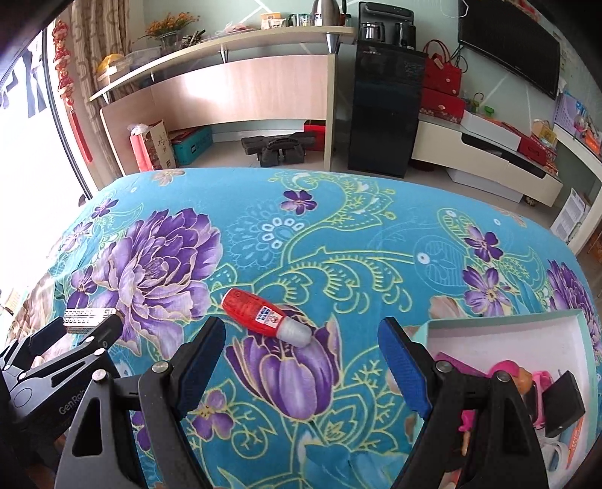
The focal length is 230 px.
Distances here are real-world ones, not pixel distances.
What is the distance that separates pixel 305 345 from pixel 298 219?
0.14m

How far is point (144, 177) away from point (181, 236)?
23.6cm

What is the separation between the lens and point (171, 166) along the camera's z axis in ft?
3.91

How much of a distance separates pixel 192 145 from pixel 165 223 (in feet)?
4.38

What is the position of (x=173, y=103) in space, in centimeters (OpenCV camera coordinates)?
(-83.3, -102.4, 109.7)

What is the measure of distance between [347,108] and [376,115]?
0.32 m

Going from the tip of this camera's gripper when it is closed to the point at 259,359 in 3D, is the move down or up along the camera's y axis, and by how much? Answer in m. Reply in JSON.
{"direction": "down", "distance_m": 0.042}

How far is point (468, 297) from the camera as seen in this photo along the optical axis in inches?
7.38

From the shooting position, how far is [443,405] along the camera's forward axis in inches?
1.98

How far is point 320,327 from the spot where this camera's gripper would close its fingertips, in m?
0.06

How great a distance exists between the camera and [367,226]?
0.25 metres

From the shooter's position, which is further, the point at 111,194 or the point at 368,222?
the point at 111,194

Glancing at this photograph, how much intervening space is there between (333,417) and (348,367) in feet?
0.14

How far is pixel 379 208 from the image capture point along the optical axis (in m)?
0.26

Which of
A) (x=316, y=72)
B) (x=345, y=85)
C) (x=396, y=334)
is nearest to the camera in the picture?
(x=396, y=334)

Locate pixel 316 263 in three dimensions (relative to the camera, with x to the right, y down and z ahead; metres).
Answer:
(0.016, 0.005, 0.220)

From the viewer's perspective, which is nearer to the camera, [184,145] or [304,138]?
[304,138]

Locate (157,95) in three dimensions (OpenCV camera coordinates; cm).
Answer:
(-96.1, -110.0, 103.8)

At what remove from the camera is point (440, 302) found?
0.19 meters

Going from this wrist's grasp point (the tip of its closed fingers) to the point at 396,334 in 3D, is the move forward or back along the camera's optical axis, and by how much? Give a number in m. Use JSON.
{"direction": "back", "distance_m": 0.036}

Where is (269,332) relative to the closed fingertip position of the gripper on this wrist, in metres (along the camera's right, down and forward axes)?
(-0.024, 0.019, 0.039)

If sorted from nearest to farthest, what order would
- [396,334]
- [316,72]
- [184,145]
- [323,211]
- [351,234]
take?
[396,334], [351,234], [323,211], [316,72], [184,145]

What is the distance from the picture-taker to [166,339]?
0.563 feet

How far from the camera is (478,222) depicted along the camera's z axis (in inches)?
9.83

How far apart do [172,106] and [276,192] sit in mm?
1487

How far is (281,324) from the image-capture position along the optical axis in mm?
169

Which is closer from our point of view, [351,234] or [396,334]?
[396,334]
